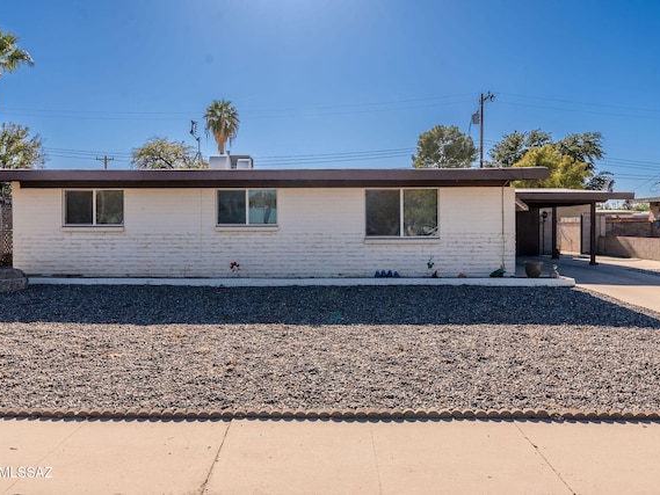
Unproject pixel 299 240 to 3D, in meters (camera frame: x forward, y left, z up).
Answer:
(12.57, 0.74, 0.17)

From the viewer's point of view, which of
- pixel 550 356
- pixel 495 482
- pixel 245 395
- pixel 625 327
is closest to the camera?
pixel 495 482

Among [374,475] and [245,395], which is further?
[245,395]

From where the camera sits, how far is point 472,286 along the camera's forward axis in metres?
11.8

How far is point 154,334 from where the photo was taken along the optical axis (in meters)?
7.59

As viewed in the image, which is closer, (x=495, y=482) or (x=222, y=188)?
(x=495, y=482)

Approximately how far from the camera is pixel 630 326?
27.0ft

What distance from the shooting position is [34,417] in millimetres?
4473

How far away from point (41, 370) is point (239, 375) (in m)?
2.26

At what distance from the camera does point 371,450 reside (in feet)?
12.9

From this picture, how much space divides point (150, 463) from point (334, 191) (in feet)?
30.7

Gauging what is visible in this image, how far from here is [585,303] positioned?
10201 mm

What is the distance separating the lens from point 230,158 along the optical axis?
14023mm

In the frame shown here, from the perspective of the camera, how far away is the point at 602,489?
3390 millimetres

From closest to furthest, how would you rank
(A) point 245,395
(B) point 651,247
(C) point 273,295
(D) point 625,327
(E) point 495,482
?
(E) point 495,482 < (A) point 245,395 < (D) point 625,327 < (C) point 273,295 < (B) point 651,247

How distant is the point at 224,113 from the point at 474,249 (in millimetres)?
30136

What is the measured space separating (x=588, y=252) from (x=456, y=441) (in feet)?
80.2

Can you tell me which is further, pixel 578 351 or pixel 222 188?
pixel 222 188

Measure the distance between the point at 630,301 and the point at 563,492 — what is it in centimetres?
861

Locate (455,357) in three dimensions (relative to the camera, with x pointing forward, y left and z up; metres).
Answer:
(6.32, -1.54, -1.35)

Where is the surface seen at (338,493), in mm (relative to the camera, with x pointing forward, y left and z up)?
(3343, -52, -1603)

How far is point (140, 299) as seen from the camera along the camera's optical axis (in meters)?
10.4

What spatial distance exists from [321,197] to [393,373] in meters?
7.40
